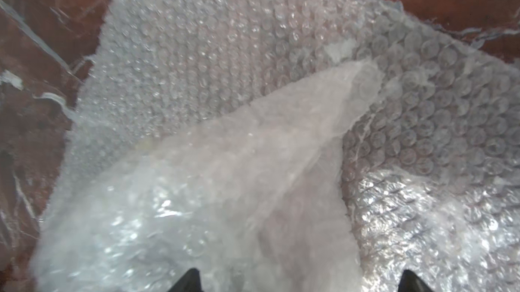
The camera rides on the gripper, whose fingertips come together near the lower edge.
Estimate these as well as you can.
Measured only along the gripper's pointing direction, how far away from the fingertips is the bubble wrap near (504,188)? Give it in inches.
2.2 in.
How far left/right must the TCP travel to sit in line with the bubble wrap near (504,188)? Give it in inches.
4.6 in to the right.
